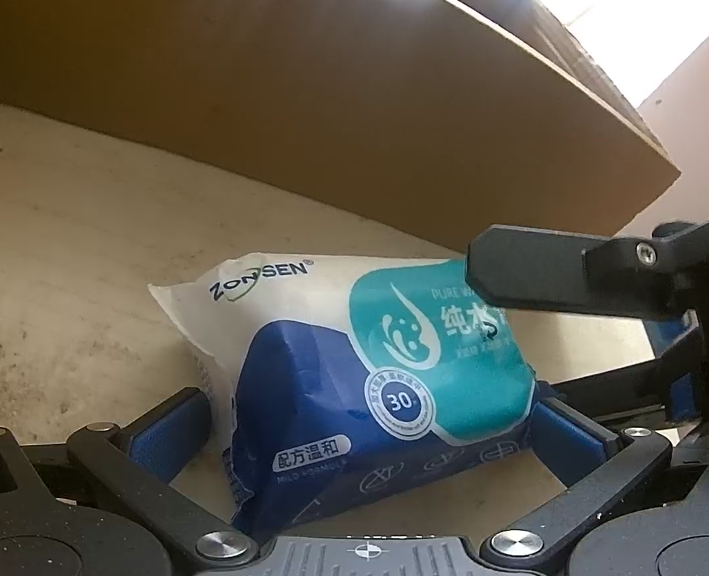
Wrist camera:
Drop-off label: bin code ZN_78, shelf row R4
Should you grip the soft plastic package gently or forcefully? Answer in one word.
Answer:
Gently
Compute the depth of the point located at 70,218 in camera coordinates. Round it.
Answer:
17 cm.
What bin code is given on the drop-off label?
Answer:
ZN_78
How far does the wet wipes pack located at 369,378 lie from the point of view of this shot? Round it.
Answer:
12 cm.
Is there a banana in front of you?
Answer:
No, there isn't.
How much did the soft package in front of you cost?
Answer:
The photo can't show that.
